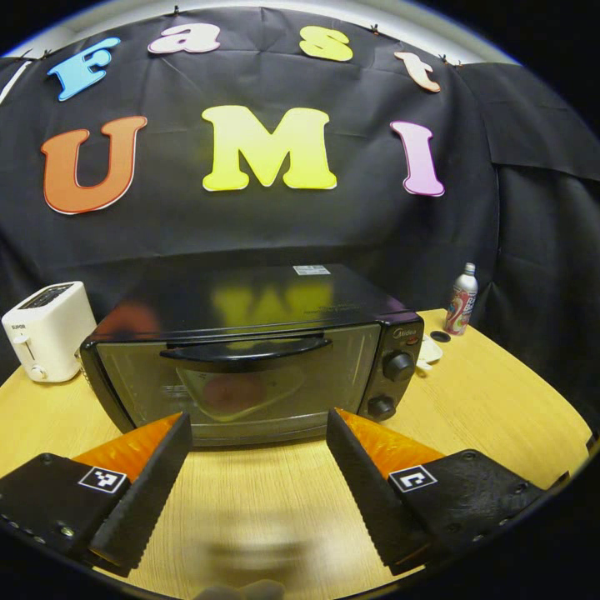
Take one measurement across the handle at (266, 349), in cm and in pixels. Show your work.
Actual size: about 12.0 cm
Edges: (164, 357), (324, 346)
Apparent size = sqrt((324 - 164)^2 + (357 - 346)^2) = 160 px
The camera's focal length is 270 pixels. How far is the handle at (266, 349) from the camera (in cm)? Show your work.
Distance from the camera = focal length * actual size / apparent size = 270 * 12.0 / 160 = 20.2 cm
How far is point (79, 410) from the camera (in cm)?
29.8
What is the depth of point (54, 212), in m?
0.45
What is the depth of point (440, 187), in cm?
57.7
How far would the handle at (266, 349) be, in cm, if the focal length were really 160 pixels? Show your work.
Distance from the camera = focal length * actual size / apparent size = 160 * 12.0 / 160 = 12.0 cm
